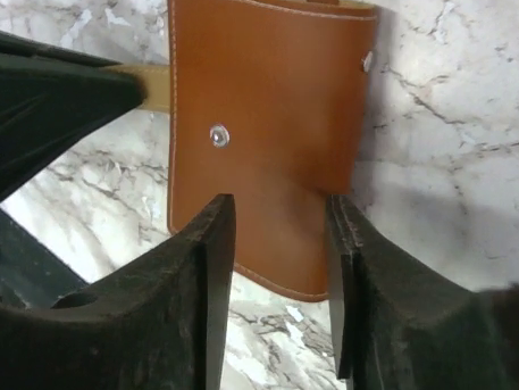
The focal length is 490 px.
**Question:** you're the gripper. is the holder at (268, 140) less than 1 centimetre from your fingertips? Yes or no?
**Answer:** No.

